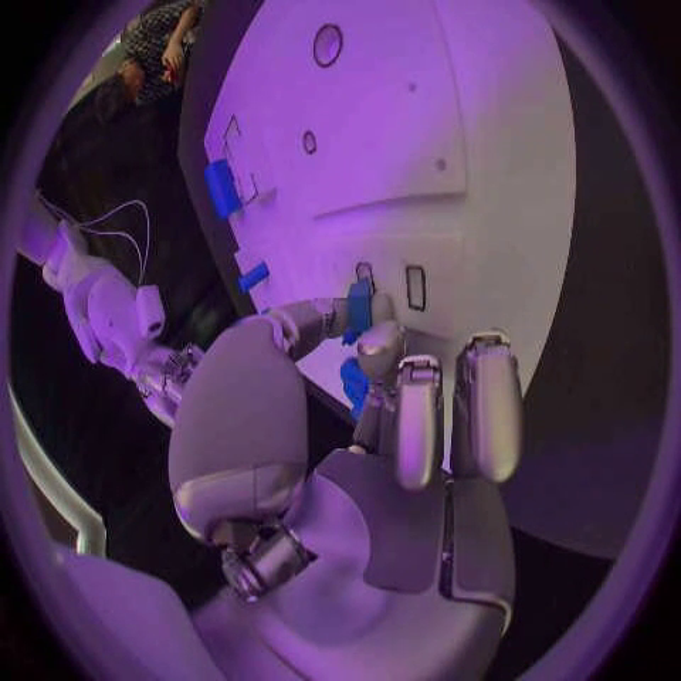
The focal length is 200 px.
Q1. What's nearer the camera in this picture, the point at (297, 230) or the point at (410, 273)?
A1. The point at (410, 273).

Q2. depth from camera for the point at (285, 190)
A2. Roughly 144 millimetres.

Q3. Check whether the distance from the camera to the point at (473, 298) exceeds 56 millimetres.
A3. Yes.

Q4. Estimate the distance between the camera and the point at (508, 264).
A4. Roughly 70 millimetres.

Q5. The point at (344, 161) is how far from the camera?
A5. Roughly 95 millimetres.

